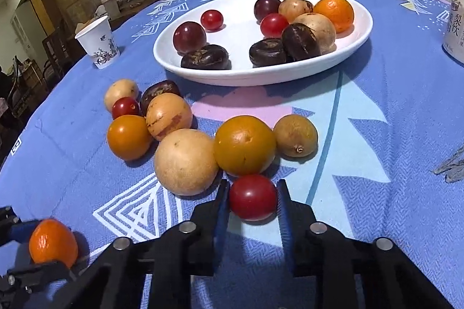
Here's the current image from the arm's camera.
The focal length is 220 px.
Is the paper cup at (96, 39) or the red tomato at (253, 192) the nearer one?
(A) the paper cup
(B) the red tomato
B
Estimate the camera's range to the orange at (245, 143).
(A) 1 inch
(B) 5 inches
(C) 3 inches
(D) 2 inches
B
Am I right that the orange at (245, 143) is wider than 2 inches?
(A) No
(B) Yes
A
